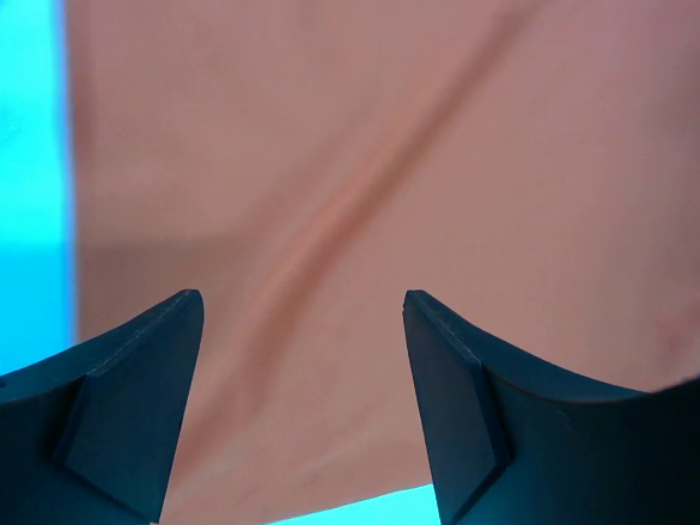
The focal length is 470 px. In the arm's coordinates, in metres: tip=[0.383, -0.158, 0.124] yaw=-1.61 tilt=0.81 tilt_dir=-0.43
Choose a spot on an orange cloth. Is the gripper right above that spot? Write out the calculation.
Orange cloth: pixel (318, 136)
Where the gripper would land: (230, 248)
Gap right in the picture ~ 0.051 m
Gap up in the picture ~ 0.061 m
Picture right, in the arm's axes = (cos(yaw), sin(yaw)) = (cos(-1.61), sin(-1.61)) = (-0.039, -0.999)
Picture up, in the arm's axes = (-sin(yaw), cos(yaw)) = (0.999, -0.039)
Move = gap right * picture right + gap up * picture up = 0.051 * (-0.039, -0.999) + 0.061 * (0.999, -0.039) = (0.059, -0.053) m
Goal = tip + move = (0.383, -0.158) + (0.059, -0.053) = (0.442, -0.211) m
Distance to move = sqrt(0.059**2 + (-0.053)**2) = 0.079 m
Lined up (within 0.02 m)? 0.079 >= 0.02, so no
